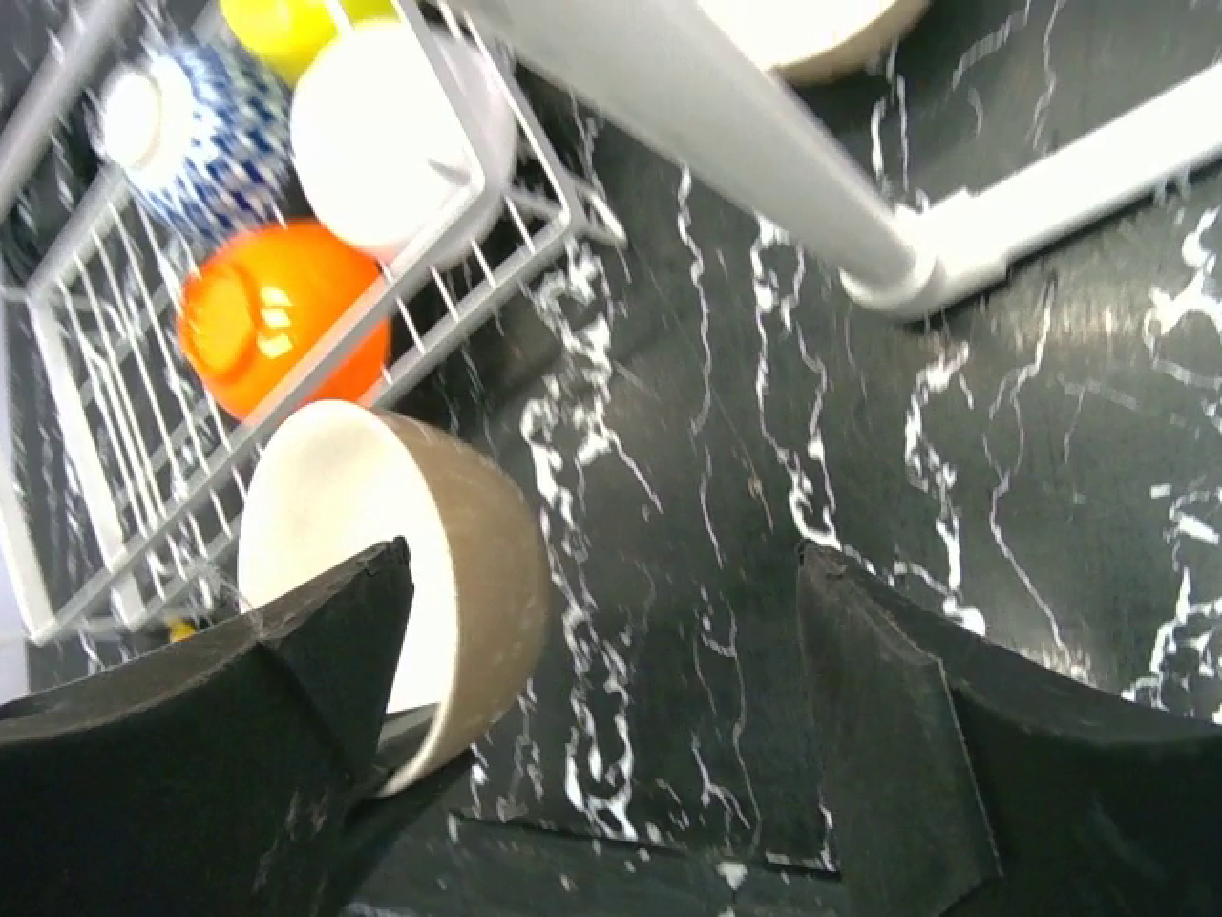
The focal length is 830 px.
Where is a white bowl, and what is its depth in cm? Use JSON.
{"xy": [379, 134], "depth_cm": 34.2}
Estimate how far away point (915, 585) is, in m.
0.33
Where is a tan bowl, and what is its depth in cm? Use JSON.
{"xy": [367, 478], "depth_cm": 26.4}
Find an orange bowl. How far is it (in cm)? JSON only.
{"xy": [287, 276], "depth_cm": 38.6}
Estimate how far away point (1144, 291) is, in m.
0.29
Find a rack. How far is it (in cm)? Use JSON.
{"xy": [153, 457], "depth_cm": 59.3}
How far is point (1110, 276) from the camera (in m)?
0.29
